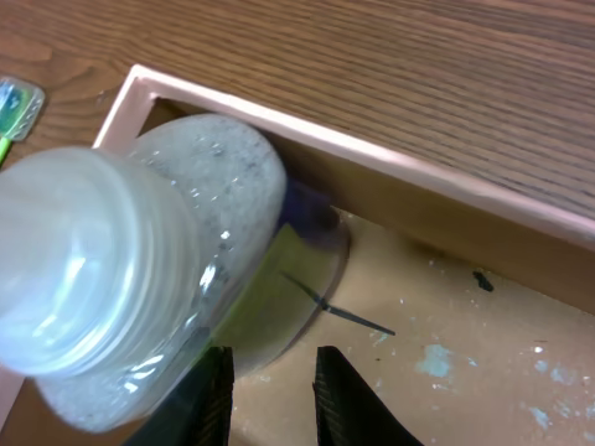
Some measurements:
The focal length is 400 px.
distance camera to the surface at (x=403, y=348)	6.7 in
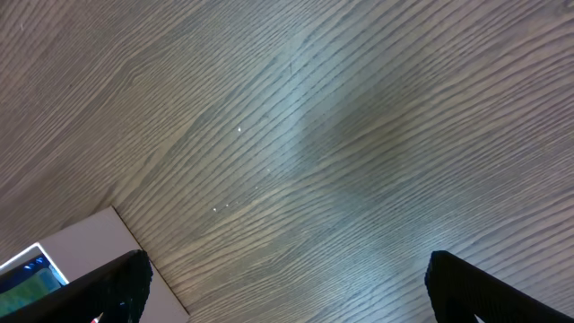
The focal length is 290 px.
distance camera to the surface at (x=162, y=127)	13.9 in
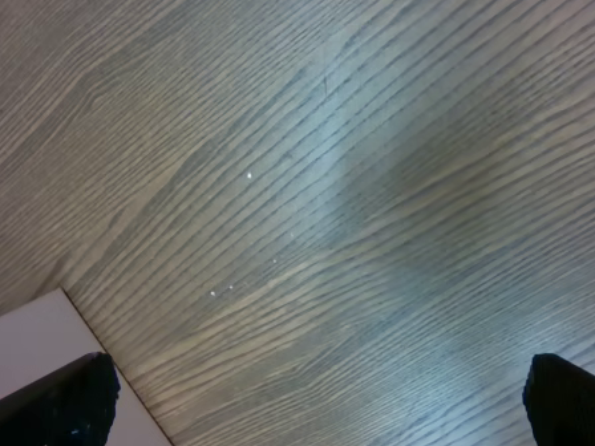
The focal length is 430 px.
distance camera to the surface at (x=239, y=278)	14.2 in
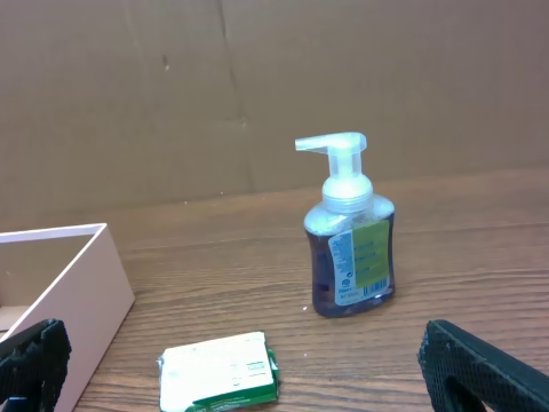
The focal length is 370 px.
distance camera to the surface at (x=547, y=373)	11.3 in
